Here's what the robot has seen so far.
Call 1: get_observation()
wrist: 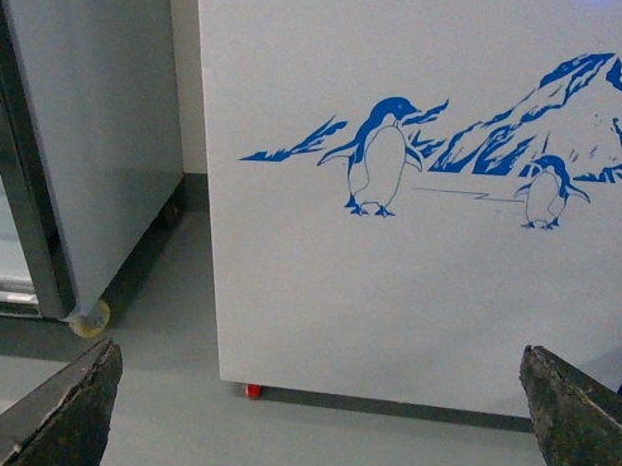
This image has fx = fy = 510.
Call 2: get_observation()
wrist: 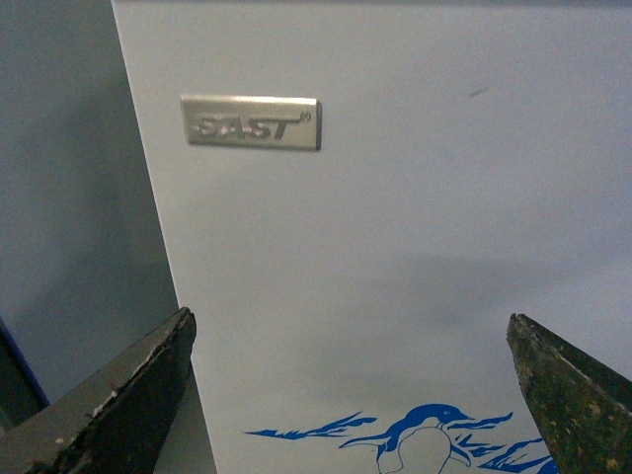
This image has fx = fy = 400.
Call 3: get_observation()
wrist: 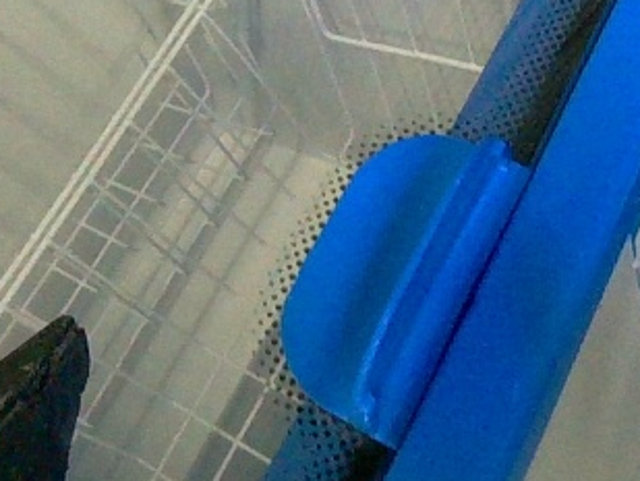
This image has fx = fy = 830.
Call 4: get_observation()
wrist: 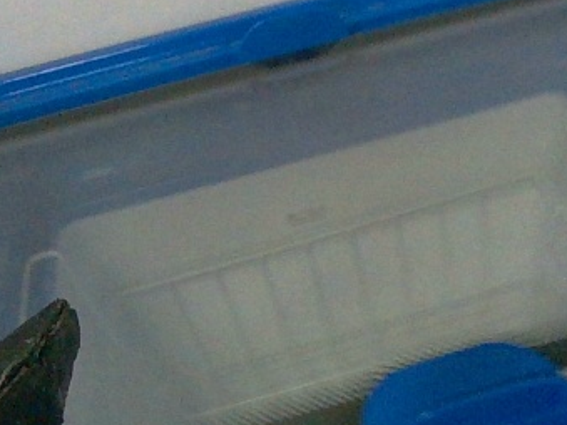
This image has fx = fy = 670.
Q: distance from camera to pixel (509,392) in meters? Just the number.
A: 0.23
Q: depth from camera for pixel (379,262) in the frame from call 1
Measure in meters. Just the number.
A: 0.57
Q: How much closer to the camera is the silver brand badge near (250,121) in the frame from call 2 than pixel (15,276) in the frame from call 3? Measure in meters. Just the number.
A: 0.23
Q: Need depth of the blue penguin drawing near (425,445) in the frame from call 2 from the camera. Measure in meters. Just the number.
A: 0.29
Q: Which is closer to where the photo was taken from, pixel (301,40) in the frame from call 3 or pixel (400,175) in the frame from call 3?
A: pixel (400,175) in the frame from call 3
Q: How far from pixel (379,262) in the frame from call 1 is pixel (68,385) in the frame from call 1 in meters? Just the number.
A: 0.51
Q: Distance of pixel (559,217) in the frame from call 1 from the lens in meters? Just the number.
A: 0.53
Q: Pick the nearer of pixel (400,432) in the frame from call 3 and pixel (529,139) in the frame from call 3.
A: pixel (400,432) in the frame from call 3
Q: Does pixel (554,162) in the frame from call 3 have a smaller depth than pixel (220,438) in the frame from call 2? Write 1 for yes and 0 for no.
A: 1
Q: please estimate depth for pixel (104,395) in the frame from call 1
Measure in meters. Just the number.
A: 0.09
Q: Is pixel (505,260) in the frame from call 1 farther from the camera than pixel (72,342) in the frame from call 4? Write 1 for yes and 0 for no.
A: 1
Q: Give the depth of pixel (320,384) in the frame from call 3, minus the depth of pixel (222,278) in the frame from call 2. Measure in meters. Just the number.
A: -0.05
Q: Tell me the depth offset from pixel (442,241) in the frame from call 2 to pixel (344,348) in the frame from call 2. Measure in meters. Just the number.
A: 0.04
